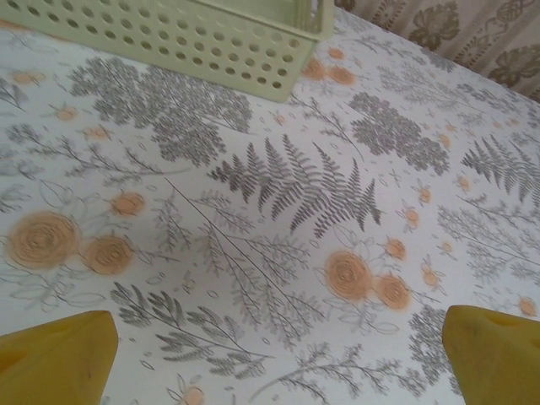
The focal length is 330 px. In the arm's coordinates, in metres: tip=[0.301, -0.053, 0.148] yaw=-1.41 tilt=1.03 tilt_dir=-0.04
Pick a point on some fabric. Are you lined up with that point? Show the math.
Fabric: at (278, 253)
Where the gripper would land if lowered straight down: (211, 366)
Error right in the picture ≈ 0.044 m
Error up in the picture ≈ 0.079 m
Picture right, in the arm's axes = (cos(yaw), sin(yaw)) = (cos(-1.41), sin(-1.41)) = (0.160, -0.987)
Picture up, in the arm's axes = (-sin(yaw), cos(yaw)) = (0.987, 0.160)
Move = error right * picture right + error up * picture up = 0.044 * (0.160, -0.987) + 0.079 * (0.987, 0.160) = (0.085, -0.031) m
Goal = tip + move = (0.301, -0.053) + (0.085, -0.031) = (0.386, -0.084) m
Distance to move = sqrt(0.085^2 + (-0.031)^2) = 0.090 m
Lined up (within 0.02 m)? 0.090 >= 0.02, so no
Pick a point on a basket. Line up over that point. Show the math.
Basket: at (251, 46)
Where the gripper would land if lowered straight down: (211, 366)
Error right in the picture ≈ 0.004 m
Error up in the picture ≈ 0.235 m
Picture right, in the arm's axes = (cos(yaw), sin(yaw)) = (cos(-1.41), sin(-1.41)) = (0.160, -0.987)
Picture up, in the arm's axes = (-sin(yaw), cos(yaw)) = (0.987, 0.160)
Move = error right * picture right + error up * picture up = 0.004 * (0.160, -0.987) + 0.235 * (0.987, 0.160) = (0.233, 0.034) m
Goal = tip + move = (0.301, -0.053) + (0.233, 0.034) = (0.534, -0.019) m
Distance to move = sqrt(0.233^2 + 0.034^2) = 0.235 m
Lined up to begin with (within 0.02 m)? 0.235 >= 0.02, so no
